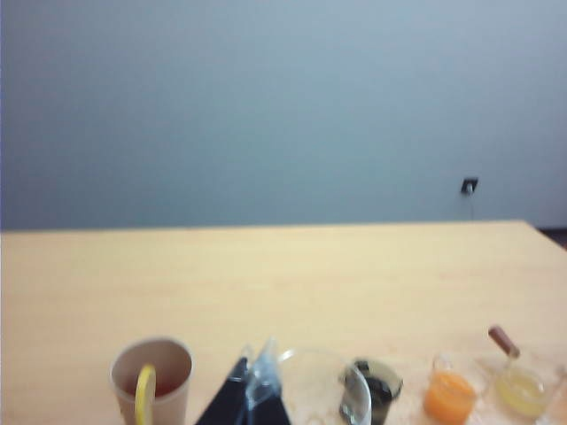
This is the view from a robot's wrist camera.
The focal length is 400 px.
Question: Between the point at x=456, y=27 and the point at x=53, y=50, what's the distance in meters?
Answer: 1.67

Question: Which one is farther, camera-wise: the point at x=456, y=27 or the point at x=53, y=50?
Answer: point at x=456, y=27

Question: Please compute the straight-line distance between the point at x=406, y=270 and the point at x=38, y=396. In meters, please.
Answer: 0.57

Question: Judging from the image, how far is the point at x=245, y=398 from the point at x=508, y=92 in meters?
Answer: 2.37

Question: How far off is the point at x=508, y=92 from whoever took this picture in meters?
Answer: 2.07

